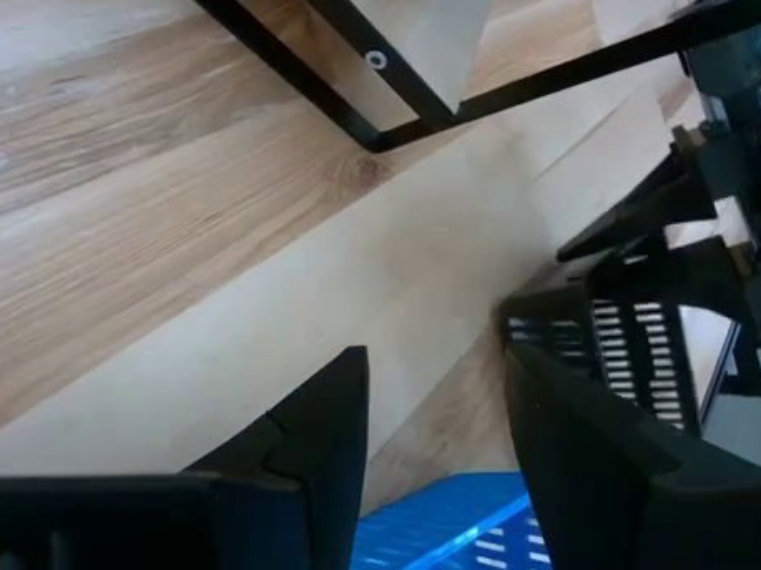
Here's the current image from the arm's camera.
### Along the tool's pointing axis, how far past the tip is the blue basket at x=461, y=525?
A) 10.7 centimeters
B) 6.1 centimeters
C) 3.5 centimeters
C) 3.5 centimeters

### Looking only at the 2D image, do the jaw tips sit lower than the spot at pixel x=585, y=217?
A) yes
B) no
A) yes

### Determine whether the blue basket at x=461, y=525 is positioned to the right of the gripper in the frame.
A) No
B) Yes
B) Yes

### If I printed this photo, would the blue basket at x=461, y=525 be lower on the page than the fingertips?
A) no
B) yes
B) yes

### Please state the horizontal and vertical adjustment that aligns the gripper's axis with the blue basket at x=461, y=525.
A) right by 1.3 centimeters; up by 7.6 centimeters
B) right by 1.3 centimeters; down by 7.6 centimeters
B) right by 1.3 centimeters; down by 7.6 centimeters

